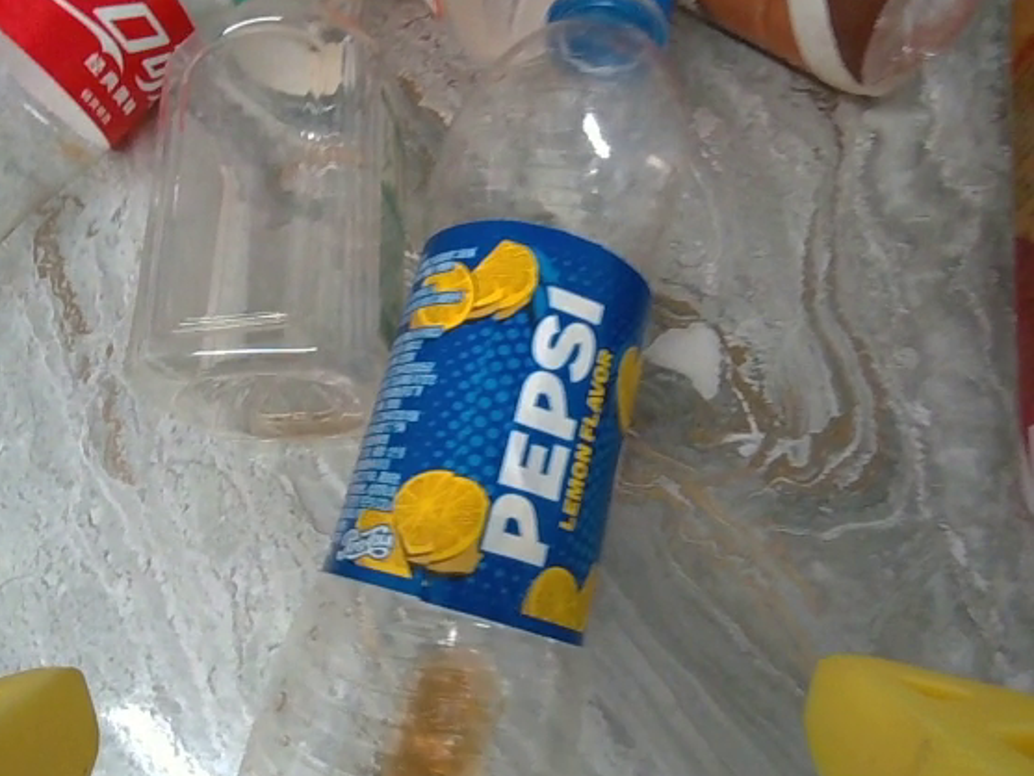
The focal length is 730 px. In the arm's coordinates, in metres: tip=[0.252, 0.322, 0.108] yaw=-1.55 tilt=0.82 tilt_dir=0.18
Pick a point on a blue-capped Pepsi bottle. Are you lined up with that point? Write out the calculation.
Blue-capped Pepsi bottle: at (416, 732)
Where the gripper would land, going straight down: (488, 695)
Gap right in the picture ≈ -0.013 m
Gap up in the picture ≈ -0.006 m
Picture right, in the arm's axes = (cos(yaw), sin(yaw)) = (cos(-1.55), sin(-1.55)) = (0.021, -1.000)
Picture up, in the arm's axes = (-sin(yaw), cos(yaw)) = (1.000, 0.021)
Move = gap right · picture right + gap up · picture up = -0.013 · (0.021, -1.000) + (-0.006) · (1.000, 0.021) = (-0.006, 0.013) m
Goal = tip + move = (0.252, 0.322) + (-0.006, 0.013) = (0.246, 0.335) m
Distance to move = √((-0.006)² + 0.013²) = 0.014 m
Lined up (within 0.02 m)? 0.014 < 0.02, so yes
